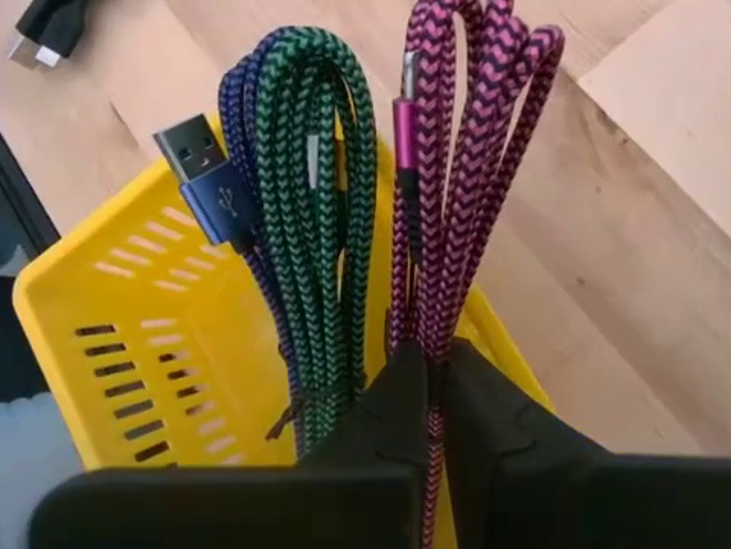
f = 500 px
Query: Could you figure out which of the yellow basket @ (127, 330) and the point at (57, 61) is farther away?
a) the point at (57, 61) b) the yellow basket @ (127, 330)
Result: a
Query: Could you figure out which of the point at (477, 502) and the point at (524, 244) is farther away?
a) the point at (524, 244) b) the point at (477, 502)
Result: a
Query: Could you figure out which of the point at (547, 360) and the point at (468, 354) is farther away?
a) the point at (547, 360) b) the point at (468, 354)
Result: a
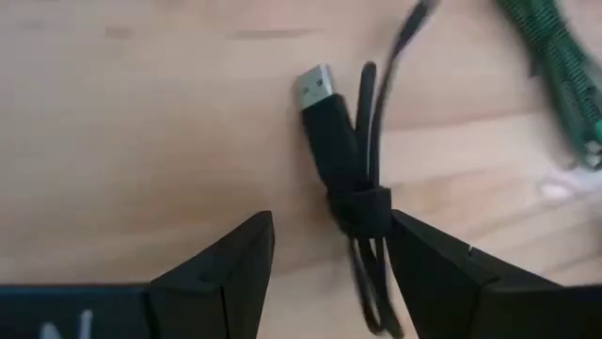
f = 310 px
Query: Could you figure out which of the point at (380, 171) and the point at (584, 92) is farther away?
a) the point at (584, 92) b) the point at (380, 171)
Result: a
Query: Could you figure out which of the point at (223, 157) and the point at (450, 163) is farther away?
a) the point at (450, 163) b) the point at (223, 157)
Result: a
Query: Could you figure out which of the silver plug @ (350, 179) and the point at (428, 255) is farther away?
a) the silver plug @ (350, 179) b) the point at (428, 255)
Result: a
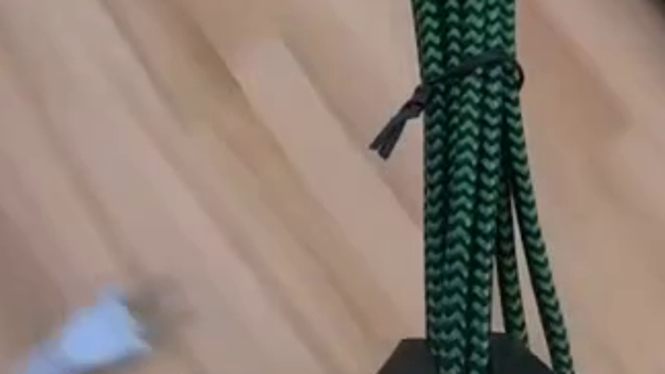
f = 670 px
Query: Could you figure out which of the point at (101, 352) and the point at (405, 362) is farther away?
a) the point at (101, 352) b) the point at (405, 362)
Result: a
Query: Could you figure out which of the point at (292, 146) and the point at (52, 356) is farther away?
a) the point at (52, 356) b) the point at (292, 146)
Result: b
Query: Could you figure out which of the point at (109, 307) and the point at (559, 42) is farther away?
a) the point at (559, 42) b) the point at (109, 307)
Result: a
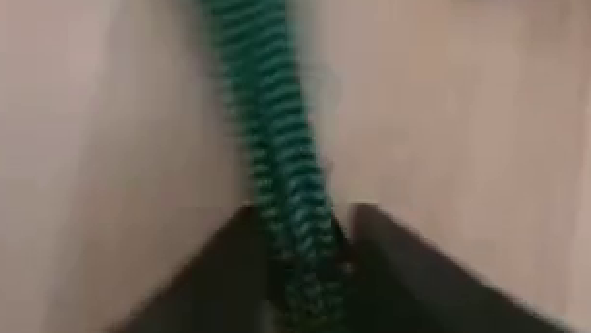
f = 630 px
Query: Could you figure out which of the braided stretch @ (283, 192) and the point at (545, 140) is farther away?
a) the point at (545, 140) b) the braided stretch @ (283, 192)
Result: a
Query: Could you figure out which of the point at (250, 105) and the point at (529, 18) is farther away?
a) the point at (250, 105) b) the point at (529, 18)
Result: b
